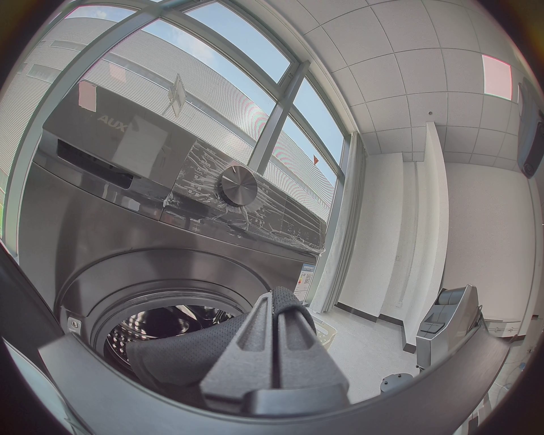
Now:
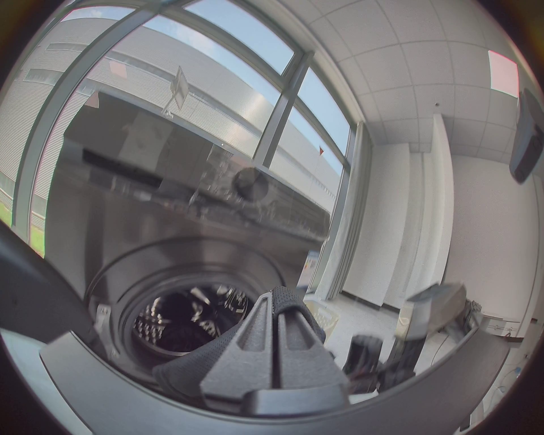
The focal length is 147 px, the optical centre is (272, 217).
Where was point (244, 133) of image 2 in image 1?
[239, 143]
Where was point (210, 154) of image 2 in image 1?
[191, 150]
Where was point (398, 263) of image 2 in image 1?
[394, 272]
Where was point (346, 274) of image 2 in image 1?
[341, 286]
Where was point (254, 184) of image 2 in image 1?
[240, 186]
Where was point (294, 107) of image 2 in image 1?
[289, 116]
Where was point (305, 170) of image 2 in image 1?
[299, 180]
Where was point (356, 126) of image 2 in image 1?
[350, 136]
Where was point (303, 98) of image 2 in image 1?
[298, 107]
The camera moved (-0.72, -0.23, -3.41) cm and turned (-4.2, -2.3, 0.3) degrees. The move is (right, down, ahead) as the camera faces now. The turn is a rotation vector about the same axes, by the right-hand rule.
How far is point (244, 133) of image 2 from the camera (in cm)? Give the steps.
Match in image 1: (239, 143)
Lens distortion: too large to triangulate
Depth ≈ 106.2 cm
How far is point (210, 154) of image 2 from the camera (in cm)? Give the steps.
Match in image 1: (191, 150)
Lens distortion: too large to triangulate
Depth ≈ 19.7 cm
